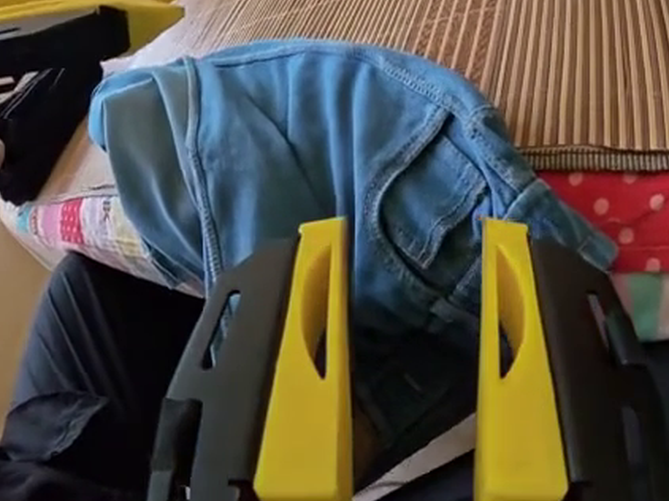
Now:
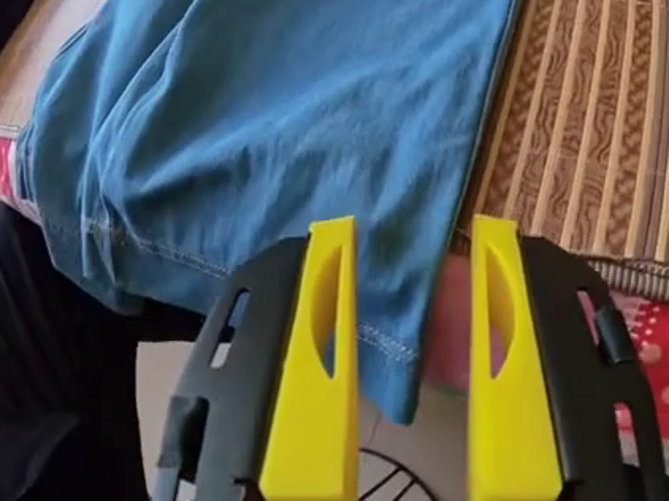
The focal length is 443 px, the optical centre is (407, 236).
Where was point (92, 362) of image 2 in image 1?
[145, 370]
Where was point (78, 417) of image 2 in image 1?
[130, 410]
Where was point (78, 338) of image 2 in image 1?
[134, 350]
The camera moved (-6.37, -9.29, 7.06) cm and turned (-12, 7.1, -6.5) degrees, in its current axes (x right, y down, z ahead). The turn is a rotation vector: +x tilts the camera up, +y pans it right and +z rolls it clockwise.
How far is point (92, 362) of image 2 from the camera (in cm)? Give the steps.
Same point in image 1: (145, 370)
Lens distortion: too large to triangulate
Depth ≈ 34.5 cm
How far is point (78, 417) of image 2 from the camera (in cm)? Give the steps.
Same point in image 1: (130, 410)
Lens distortion: too large to triangulate
Depth ≈ 30.3 cm
